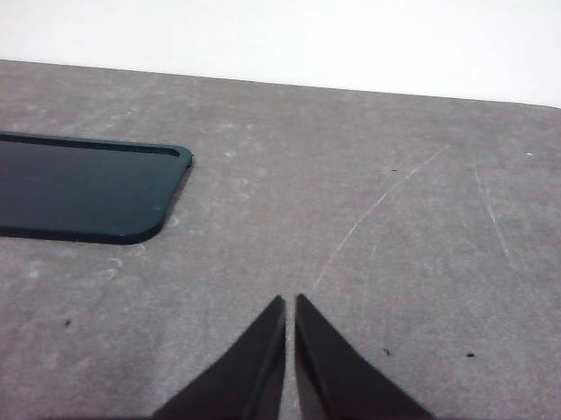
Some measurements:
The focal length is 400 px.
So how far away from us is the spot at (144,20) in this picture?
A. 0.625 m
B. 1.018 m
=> A. 0.625 m
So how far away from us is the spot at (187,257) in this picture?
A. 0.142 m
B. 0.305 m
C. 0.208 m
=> B. 0.305 m
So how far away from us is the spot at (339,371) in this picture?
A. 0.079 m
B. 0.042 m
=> A. 0.079 m
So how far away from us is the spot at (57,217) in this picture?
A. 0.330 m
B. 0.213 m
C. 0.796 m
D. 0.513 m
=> A. 0.330 m
